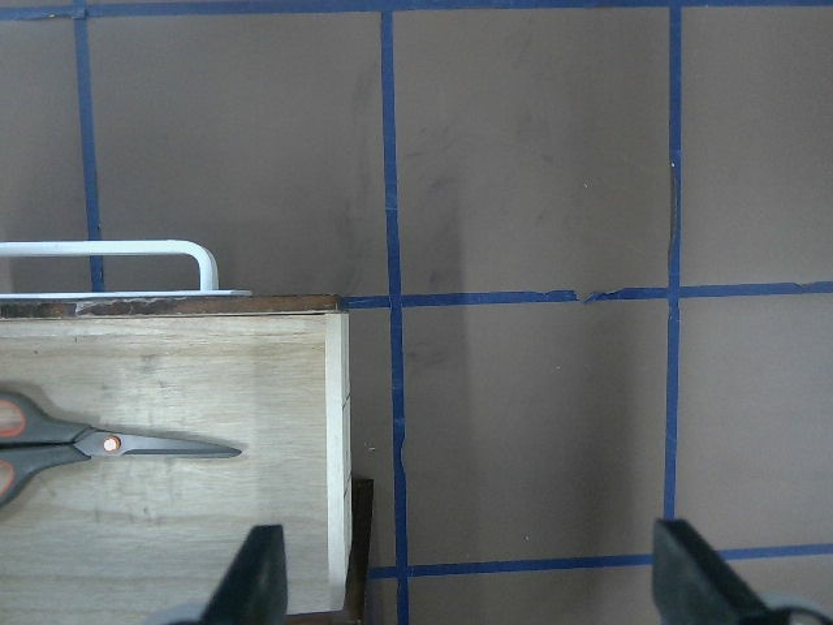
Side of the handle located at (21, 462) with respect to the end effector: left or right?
Left, no doubt.
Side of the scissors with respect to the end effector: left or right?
Left, no doubt.
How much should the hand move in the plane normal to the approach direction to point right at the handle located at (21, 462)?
The gripper should go 26.3 centimeters left and 5.6 centimeters down.
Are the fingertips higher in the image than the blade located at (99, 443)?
No.
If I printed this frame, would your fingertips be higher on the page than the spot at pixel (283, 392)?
No.
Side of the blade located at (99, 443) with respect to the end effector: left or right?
Left, no doubt.
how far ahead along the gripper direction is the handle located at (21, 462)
21.4 centimeters along the approach axis.
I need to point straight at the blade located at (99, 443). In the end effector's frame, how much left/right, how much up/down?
The alignment correction needed for the blade located at (99, 443) in gripper coordinates is 21.6 centimeters left and 4.5 centimeters down.
